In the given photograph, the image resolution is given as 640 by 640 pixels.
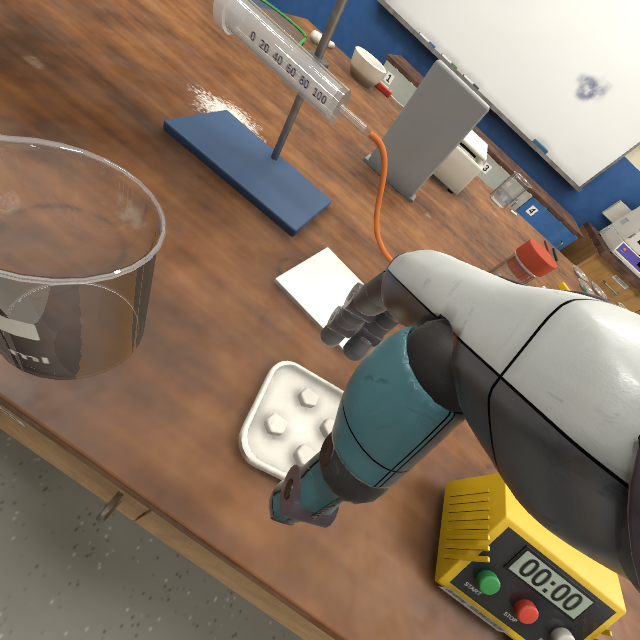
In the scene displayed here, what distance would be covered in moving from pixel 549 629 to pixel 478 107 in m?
0.662

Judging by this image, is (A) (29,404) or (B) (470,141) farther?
(B) (470,141)

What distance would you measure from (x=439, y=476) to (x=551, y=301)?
28.6 centimetres

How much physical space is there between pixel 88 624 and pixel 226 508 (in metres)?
0.920

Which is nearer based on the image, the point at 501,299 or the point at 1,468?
the point at 501,299

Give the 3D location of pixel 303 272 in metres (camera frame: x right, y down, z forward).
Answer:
(-0.019, -0.055, 0.347)

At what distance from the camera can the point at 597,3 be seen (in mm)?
1598

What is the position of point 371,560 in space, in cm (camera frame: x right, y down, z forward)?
(3.9, 18.1, 22.7)

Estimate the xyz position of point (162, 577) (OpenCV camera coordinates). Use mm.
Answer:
(-423, 692, 812)

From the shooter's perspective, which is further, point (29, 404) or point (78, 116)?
point (78, 116)

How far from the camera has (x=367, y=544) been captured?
23.2 cm

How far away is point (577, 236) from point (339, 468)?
8.279 feet

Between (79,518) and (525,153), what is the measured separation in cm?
294.3

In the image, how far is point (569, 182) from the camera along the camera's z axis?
2012 millimetres

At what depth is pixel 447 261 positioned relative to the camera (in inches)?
4.70

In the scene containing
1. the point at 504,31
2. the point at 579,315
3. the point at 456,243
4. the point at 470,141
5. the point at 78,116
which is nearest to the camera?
the point at 579,315

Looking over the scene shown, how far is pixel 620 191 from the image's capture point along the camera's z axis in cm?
200.6

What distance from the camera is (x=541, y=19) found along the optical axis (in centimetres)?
170.5

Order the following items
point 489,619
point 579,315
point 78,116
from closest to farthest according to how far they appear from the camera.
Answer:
point 579,315 < point 489,619 < point 78,116

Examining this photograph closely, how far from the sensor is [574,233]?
193.3cm

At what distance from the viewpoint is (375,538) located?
0.778 ft

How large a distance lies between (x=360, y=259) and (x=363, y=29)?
2.490 metres

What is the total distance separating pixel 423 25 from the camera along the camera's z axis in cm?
190.9
